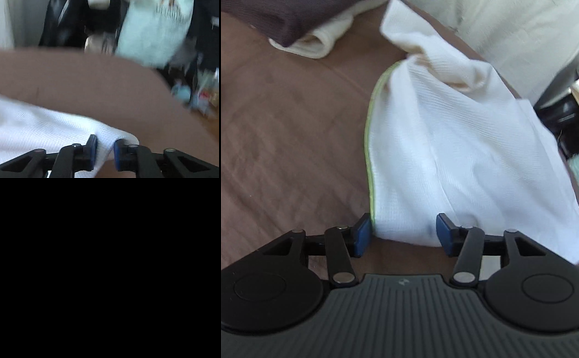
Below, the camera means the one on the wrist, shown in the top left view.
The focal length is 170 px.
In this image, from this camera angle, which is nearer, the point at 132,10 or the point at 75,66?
the point at 75,66

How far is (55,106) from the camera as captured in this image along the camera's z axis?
0.303m

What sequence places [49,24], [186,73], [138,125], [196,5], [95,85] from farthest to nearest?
[186,73]
[196,5]
[49,24]
[95,85]
[138,125]

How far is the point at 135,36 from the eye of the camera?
2.707ft

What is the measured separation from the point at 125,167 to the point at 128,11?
2.696 feet

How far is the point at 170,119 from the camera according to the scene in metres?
0.354

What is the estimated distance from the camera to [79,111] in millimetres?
307

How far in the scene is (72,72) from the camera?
0.418 metres

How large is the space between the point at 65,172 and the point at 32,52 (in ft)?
1.541

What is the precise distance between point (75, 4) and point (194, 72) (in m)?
1.339

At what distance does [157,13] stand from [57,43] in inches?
20.26

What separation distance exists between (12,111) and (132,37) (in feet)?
2.421

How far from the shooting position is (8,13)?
1.807 ft

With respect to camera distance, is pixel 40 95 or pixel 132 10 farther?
pixel 132 10

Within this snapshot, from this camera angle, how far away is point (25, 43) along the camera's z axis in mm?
709

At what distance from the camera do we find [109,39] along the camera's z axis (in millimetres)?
904

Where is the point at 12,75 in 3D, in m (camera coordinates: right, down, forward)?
(-0.224, -0.035, 0.348)

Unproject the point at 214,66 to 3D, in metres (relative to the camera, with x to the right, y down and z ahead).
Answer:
(0.919, -0.210, 1.282)

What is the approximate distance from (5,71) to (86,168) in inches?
14.42

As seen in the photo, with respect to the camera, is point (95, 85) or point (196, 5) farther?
point (196, 5)

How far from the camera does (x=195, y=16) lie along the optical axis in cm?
102.9

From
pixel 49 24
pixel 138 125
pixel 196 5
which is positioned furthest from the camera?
pixel 196 5

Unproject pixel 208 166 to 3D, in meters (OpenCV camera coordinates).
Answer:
(0.048, 0.036, 0.065)
